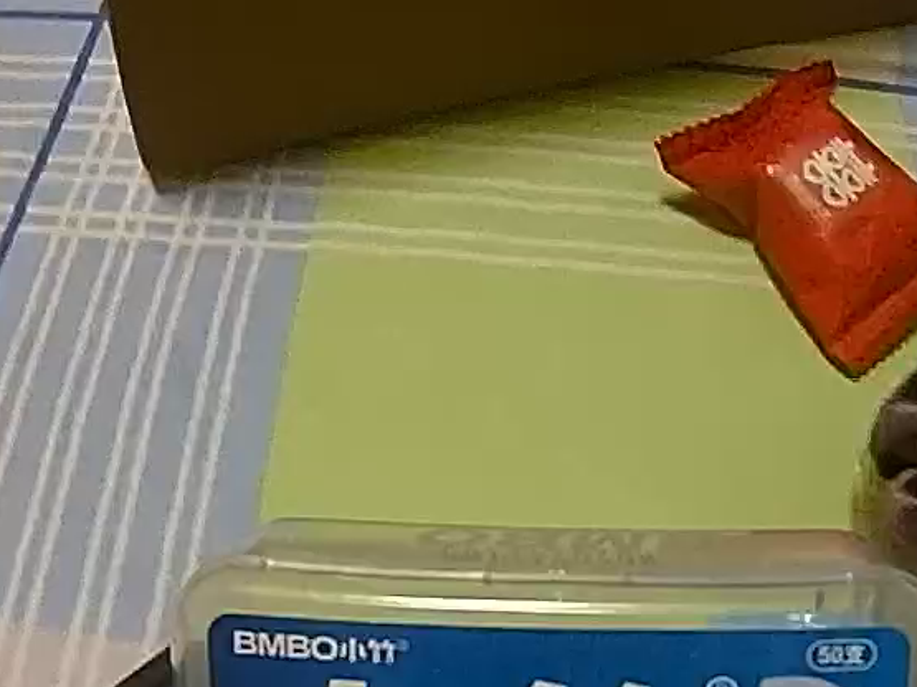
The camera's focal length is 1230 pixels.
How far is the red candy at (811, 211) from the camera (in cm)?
28.2
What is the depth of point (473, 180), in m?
0.288
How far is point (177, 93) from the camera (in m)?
0.257
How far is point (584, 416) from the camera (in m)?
0.253
